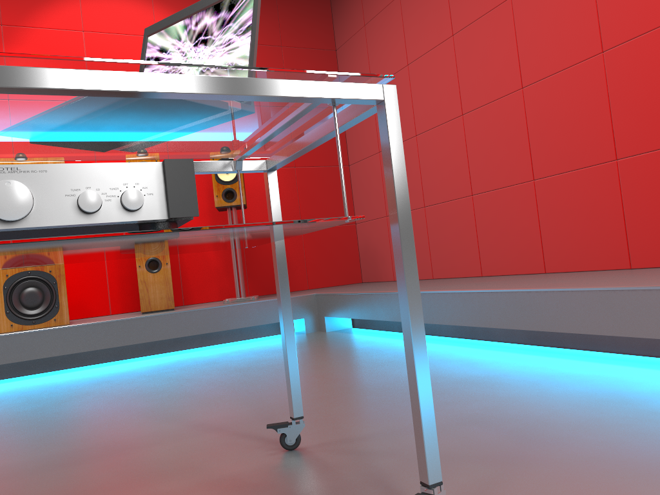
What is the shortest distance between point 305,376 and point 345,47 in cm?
332

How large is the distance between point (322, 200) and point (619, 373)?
128 inches

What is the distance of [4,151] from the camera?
3.42 ft

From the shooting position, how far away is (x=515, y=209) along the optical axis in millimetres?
3184

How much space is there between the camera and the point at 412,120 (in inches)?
157

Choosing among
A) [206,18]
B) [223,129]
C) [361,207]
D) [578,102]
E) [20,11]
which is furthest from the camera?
[361,207]

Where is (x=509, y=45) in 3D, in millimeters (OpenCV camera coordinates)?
(981, -1105, 3125)

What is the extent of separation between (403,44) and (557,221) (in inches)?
71.1

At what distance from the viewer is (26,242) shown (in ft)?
2.11

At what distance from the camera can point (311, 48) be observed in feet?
15.7

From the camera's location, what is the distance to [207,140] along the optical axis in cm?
113

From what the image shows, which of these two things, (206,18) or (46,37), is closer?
(206,18)

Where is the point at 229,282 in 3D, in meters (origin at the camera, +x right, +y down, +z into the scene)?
(-0.76, 0.27, 4.32)

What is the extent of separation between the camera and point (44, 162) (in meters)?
3.63

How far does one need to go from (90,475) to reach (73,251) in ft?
2.30

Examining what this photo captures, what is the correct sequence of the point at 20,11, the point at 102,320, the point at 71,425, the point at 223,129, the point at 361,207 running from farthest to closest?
the point at 361,207, the point at 20,11, the point at 102,320, the point at 71,425, the point at 223,129

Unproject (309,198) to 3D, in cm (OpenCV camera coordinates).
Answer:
(-17, -40, 467)

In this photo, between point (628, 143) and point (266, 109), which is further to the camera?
point (628, 143)

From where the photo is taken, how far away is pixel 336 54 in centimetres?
489

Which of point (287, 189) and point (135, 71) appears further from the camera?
point (287, 189)

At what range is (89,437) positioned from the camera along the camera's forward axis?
64.9 inches

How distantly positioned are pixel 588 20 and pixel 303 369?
2.07 m

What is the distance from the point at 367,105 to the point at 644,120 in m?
2.06
